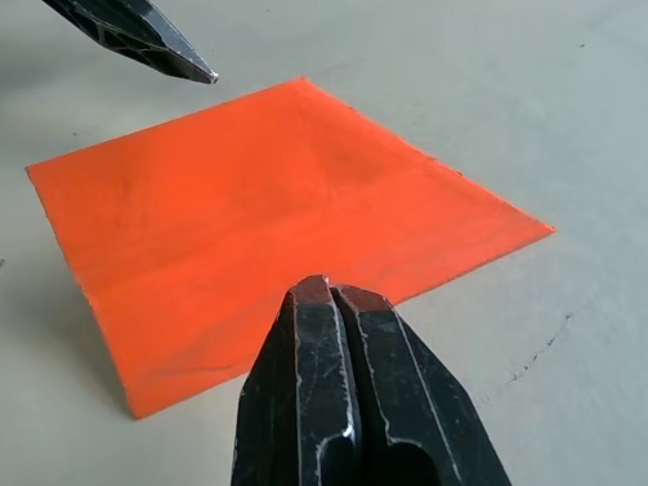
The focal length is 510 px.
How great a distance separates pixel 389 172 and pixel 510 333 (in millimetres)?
67

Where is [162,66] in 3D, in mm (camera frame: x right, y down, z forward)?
(-55, -60, 167)

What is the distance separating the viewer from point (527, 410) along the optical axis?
0.14 meters

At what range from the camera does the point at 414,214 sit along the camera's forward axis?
170 mm

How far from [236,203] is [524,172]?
11.3 centimetres

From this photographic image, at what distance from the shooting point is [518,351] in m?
0.15

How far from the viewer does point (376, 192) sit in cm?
17.3

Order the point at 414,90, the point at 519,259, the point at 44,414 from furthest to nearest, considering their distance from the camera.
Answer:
1. the point at 414,90
2. the point at 519,259
3. the point at 44,414

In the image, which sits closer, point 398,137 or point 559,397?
point 559,397

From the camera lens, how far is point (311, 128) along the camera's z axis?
0.589ft

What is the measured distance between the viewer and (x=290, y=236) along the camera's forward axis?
0.15 metres

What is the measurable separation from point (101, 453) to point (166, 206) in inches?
2.54

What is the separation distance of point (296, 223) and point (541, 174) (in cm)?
10.0

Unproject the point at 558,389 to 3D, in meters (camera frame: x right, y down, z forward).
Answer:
(0.063, 0.040, 0.140)

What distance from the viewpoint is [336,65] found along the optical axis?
0.23 meters

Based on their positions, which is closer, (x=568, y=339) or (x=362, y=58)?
(x=568, y=339)

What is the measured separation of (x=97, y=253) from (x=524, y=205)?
143mm

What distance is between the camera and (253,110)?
17.5 cm

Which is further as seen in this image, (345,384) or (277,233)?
(277,233)

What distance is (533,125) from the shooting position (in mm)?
212

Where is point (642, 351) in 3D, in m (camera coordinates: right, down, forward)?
(0.091, 0.031, 0.149)

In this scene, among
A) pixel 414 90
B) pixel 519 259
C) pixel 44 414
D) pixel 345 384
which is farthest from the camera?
pixel 414 90

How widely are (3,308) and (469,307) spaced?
0.14 m
